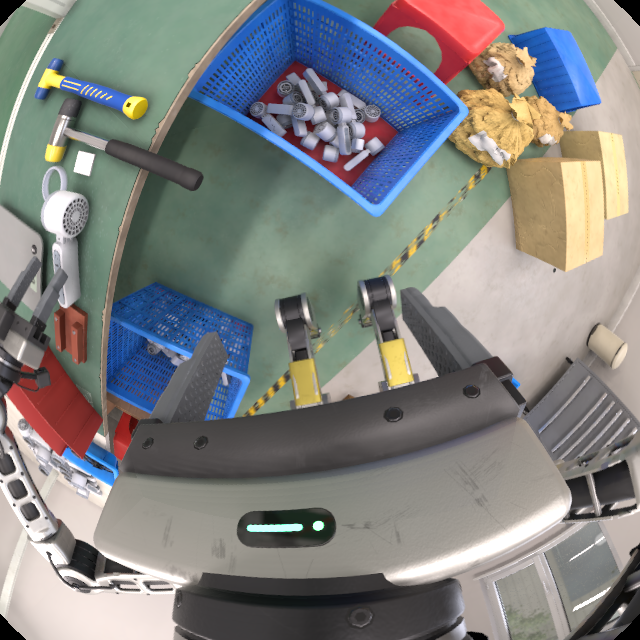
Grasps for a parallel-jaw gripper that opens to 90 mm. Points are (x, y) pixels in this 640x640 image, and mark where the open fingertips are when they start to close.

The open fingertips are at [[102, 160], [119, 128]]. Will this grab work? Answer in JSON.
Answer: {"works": true}

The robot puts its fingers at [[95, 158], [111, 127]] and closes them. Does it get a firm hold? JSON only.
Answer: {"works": true}

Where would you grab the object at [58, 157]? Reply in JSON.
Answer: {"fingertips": [[113, 163], [125, 132]]}

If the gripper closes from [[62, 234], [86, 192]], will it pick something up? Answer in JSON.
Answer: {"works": false, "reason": "slips"}

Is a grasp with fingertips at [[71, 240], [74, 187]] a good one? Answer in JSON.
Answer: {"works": true}

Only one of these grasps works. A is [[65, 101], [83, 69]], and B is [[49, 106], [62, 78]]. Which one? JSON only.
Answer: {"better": "A", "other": "finger_hits_object"}

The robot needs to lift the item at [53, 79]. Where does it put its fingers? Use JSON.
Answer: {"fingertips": [[68, 100], [82, 71]]}

